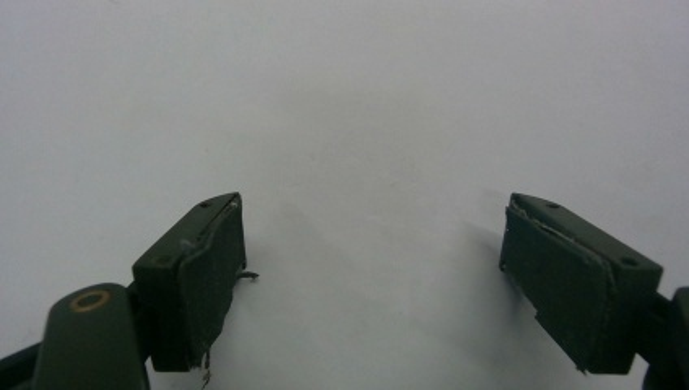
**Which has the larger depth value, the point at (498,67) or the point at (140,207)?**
the point at (498,67)

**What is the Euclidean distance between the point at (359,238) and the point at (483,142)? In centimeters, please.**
6.1 centimeters

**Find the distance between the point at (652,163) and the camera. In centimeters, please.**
13.0 centimeters

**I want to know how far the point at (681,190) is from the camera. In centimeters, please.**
12.5 centimeters

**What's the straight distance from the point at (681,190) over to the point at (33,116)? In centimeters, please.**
24.1 centimeters

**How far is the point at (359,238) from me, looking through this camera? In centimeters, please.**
11.5 centimeters

